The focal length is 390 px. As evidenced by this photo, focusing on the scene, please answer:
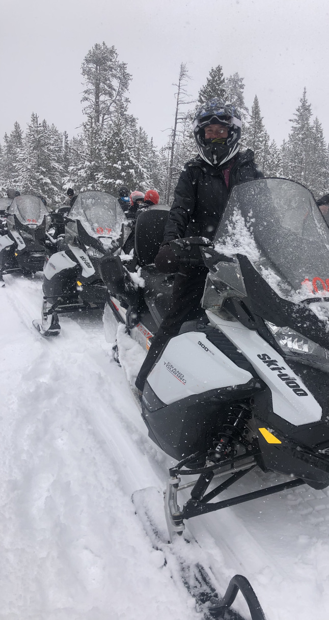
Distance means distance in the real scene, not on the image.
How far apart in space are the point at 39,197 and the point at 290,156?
25905mm

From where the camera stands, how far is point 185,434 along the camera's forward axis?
192cm

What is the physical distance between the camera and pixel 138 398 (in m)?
2.75

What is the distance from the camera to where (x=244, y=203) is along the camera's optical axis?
197 cm

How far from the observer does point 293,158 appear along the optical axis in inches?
1125

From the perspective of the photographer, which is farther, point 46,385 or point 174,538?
point 46,385

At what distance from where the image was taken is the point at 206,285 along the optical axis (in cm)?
206

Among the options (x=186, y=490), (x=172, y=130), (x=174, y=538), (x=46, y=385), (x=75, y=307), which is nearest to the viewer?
(x=174, y=538)

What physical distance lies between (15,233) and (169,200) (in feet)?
58.9

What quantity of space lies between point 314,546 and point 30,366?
9.25 feet

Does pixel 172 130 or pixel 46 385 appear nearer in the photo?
pixel 46 385

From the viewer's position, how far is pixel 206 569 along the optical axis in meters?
1.73

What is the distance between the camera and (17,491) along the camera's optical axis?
7.06 feet

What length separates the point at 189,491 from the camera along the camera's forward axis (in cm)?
227

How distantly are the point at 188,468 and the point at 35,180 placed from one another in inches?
1033

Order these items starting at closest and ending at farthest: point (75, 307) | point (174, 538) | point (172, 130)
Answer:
point (174, 538) → point (75, 307) → point (172, 130)

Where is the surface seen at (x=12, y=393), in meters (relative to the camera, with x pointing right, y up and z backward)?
(-1.24, -0.68, -3.23)

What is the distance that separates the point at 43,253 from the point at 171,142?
18.7 meters

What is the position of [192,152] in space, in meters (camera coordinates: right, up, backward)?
(1.60, 9.09, -22.72)

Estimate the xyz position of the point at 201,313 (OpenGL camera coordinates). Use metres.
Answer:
(0.23, -0.02, -2.46)

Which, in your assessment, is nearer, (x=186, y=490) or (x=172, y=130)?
(x=186, y=490)

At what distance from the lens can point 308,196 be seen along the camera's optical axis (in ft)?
6.37

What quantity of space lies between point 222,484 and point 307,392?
743 millimetres
